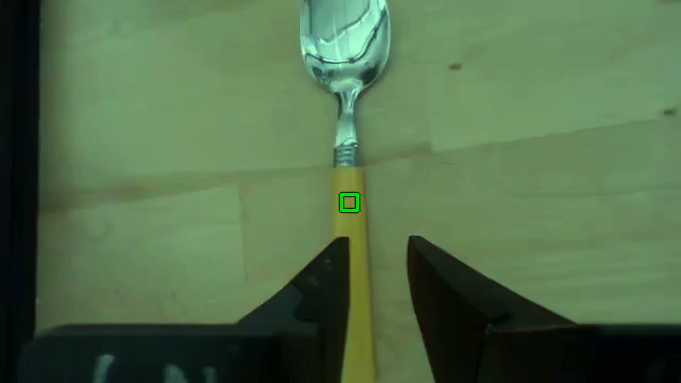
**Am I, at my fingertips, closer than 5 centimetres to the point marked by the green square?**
yes

